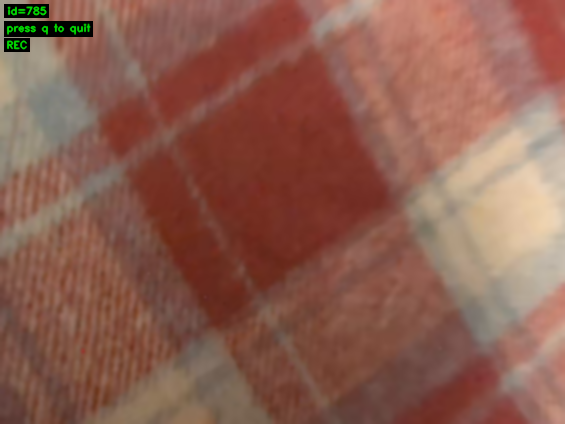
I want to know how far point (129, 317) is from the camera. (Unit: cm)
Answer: 13.1 centimetres.
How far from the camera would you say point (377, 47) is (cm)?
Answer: 11.2 centimetres.
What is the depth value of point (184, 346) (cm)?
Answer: 13.3 centimetres.
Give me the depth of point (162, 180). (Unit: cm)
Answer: 12.4 centimetres.
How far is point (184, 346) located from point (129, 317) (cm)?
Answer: 1.4 centimetres.
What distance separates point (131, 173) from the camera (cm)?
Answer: 12.5 centimetres.
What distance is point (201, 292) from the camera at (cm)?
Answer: 12.9 centimetres.
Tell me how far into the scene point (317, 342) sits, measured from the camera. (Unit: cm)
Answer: 13.0 centimetres.
